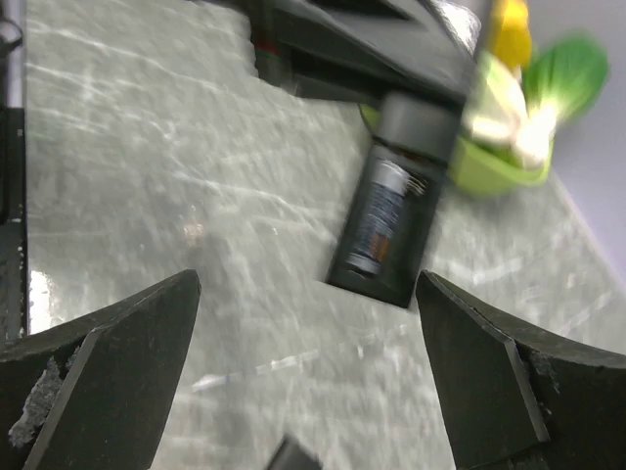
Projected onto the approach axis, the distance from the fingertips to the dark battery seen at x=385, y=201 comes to 1.0 inches.
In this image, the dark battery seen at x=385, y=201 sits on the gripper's right.
